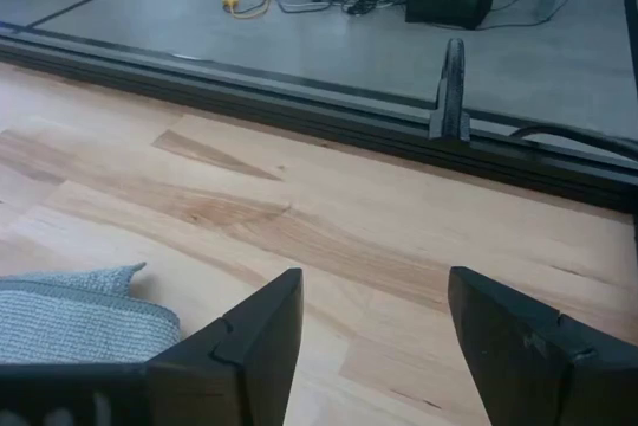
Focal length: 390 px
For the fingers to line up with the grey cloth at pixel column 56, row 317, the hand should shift 12.9 cm left.
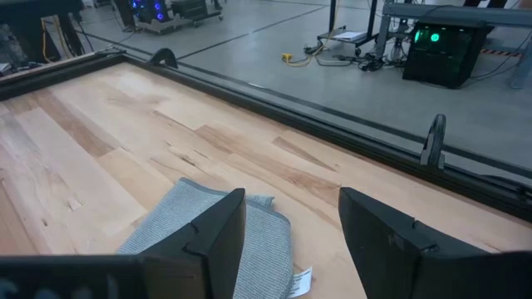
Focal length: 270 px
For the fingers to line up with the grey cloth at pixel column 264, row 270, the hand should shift 1.2 cm left.
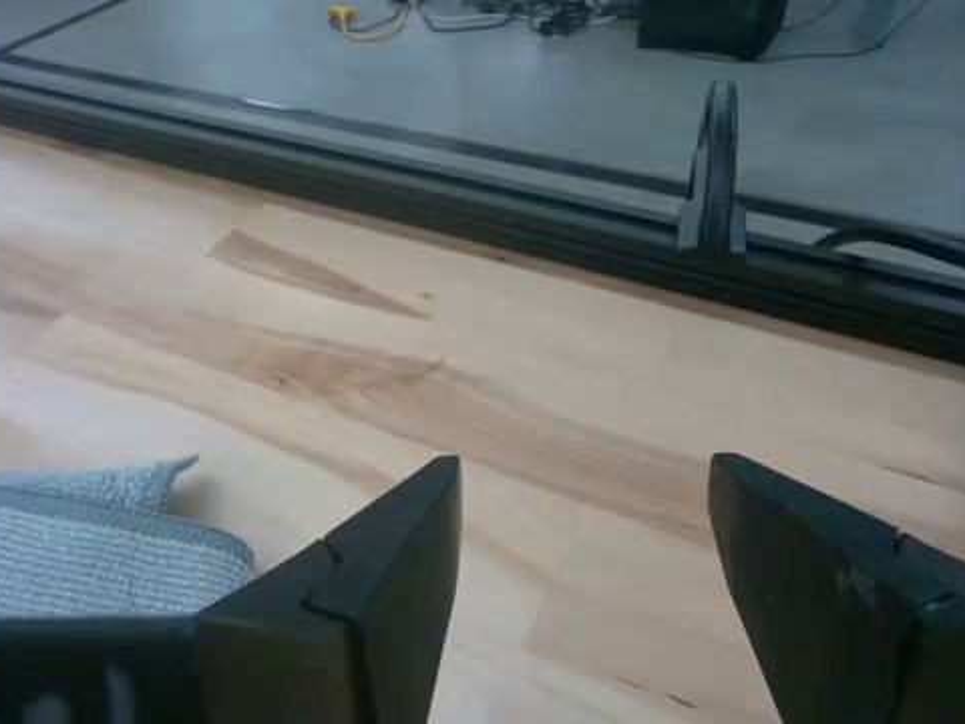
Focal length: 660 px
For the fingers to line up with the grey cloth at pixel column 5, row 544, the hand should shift 14.0 cm left.
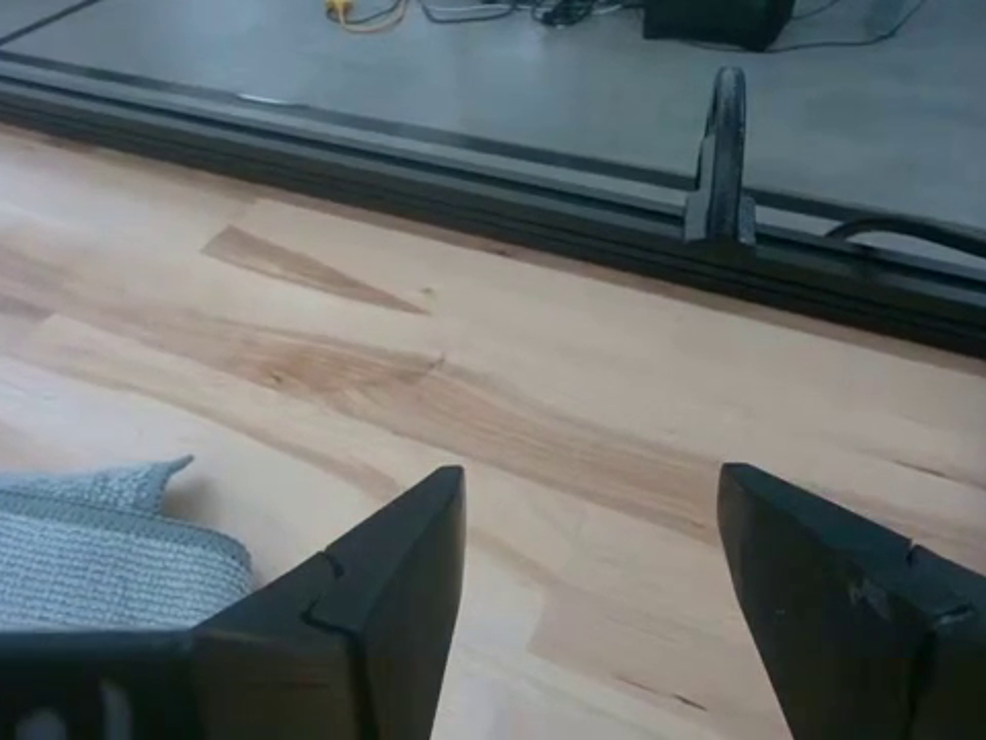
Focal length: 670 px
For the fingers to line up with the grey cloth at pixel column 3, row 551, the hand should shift 13.8 cm left.
